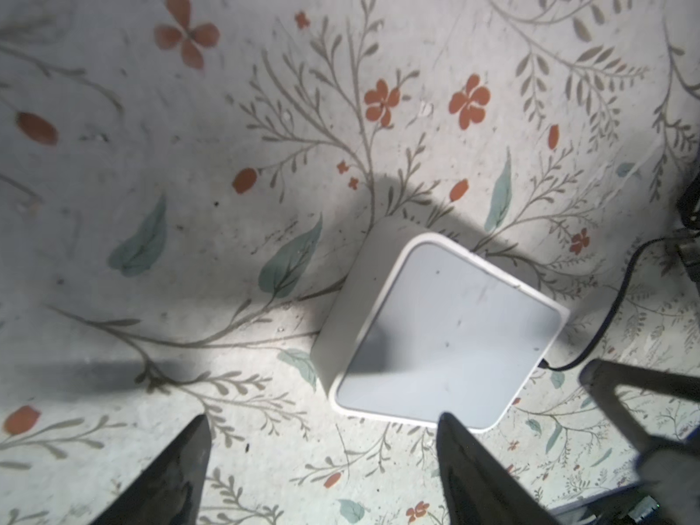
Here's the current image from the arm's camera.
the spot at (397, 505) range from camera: 19.1 cm.
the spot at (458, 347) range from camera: 12.7 cm.
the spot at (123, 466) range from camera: 10.4 cm.
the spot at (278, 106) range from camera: 8.5 cm.
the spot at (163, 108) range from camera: 7.4 cm.
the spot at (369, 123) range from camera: 9.8 cm.
